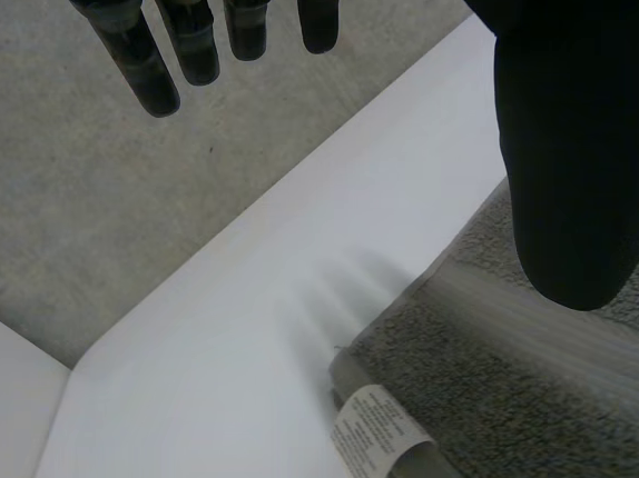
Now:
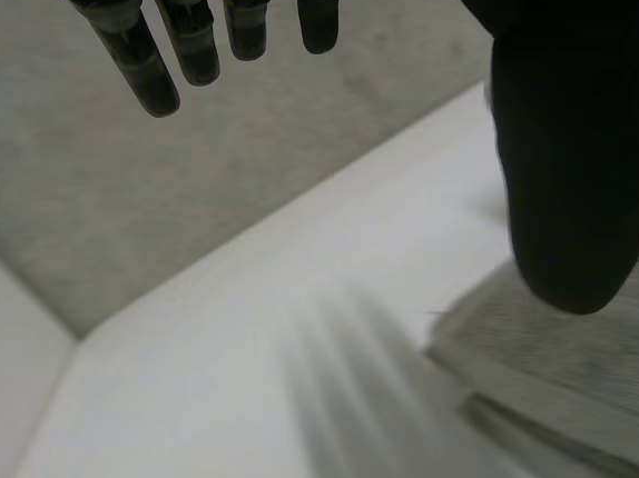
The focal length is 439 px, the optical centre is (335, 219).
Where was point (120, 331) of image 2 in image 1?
[117, 349]
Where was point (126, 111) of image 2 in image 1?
[83, 104]
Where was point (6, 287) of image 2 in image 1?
out of view
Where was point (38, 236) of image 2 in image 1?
[5, 259]
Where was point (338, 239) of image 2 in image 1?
[347, 204]
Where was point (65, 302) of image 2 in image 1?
[49, 328]
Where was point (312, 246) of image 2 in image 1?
[317, 217]
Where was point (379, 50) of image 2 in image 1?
[350, 2]
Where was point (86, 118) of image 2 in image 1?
[38, 117]
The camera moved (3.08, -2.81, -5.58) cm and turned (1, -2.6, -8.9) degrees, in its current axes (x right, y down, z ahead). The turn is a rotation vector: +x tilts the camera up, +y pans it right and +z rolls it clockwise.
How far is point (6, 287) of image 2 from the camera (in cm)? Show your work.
Match in image 1: out of view, so can't triangulate
Depth: about 61.1 cm
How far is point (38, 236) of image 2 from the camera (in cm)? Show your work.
Match in image 1: (5, 259)
Lens distortion: small
With the camera's turn undone = (5, 259) rotated by (-1, 2.6, 8.9) degrees = (32, 217)
Parallax in y = 217 - 236 = -19 px
Pixels from centre = 217 - 219 = -2 px
Depth = (focal length * move down - pixels from centre * move ahead) / parallax = (439 * (-2.81) - (-2) * (-5.58)) / (-19) = (-1233.59 - 11.16) / (-19) = -1244.75 / (-19) = 65.5 cm
